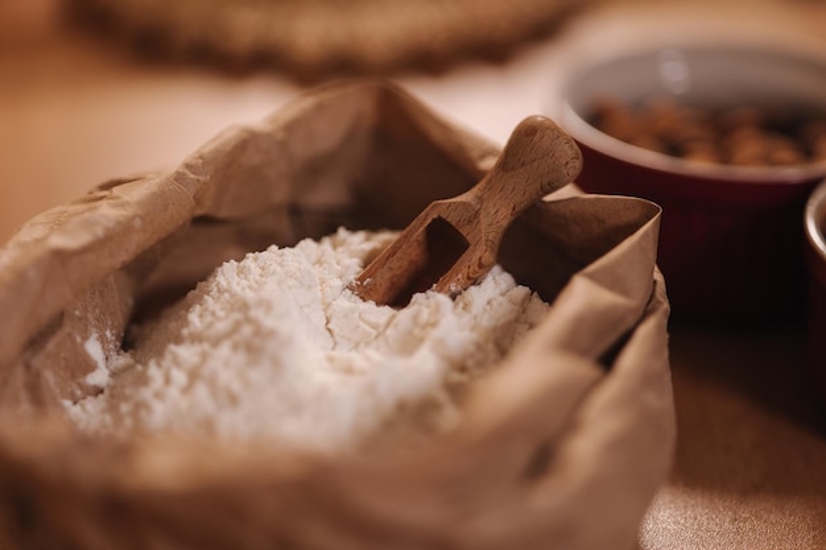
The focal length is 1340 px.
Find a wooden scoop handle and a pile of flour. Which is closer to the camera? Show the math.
Wooden scoop handle: at (527, 170), depth ~ 36.5 cm
Pile of flour: at (302, 351), depth ~ 32.7 cm
Compare the depths: 32.7 < 36.5
Closer: pile of flour
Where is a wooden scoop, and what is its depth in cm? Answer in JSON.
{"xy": [471, 219], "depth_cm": 37.0}
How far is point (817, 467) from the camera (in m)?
0.40
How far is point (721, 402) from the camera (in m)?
0.42
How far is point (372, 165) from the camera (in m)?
0.43
